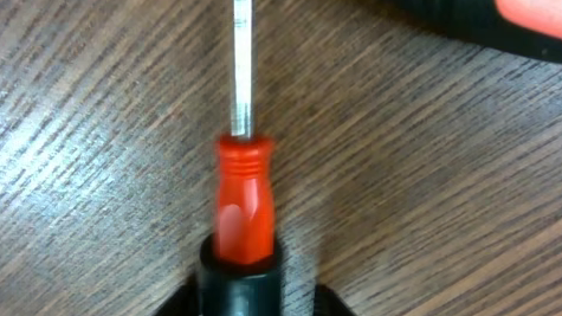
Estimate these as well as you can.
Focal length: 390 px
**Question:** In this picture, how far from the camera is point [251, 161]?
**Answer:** 73 mm

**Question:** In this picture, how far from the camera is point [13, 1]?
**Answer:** 65 mm

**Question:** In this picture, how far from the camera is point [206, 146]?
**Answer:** 78 mm

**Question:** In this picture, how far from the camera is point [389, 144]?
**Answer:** 79 mm

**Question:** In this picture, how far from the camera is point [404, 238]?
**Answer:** 88 mm

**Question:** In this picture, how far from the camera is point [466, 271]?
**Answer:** 92 mm

